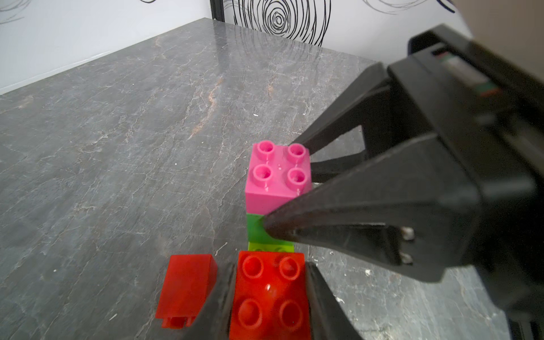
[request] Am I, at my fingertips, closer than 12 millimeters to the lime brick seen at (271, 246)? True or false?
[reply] False.
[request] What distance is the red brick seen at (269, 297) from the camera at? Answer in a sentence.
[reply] From where the picture was taken, the red brick seen at (269, 297) is about 80 millimeters away.
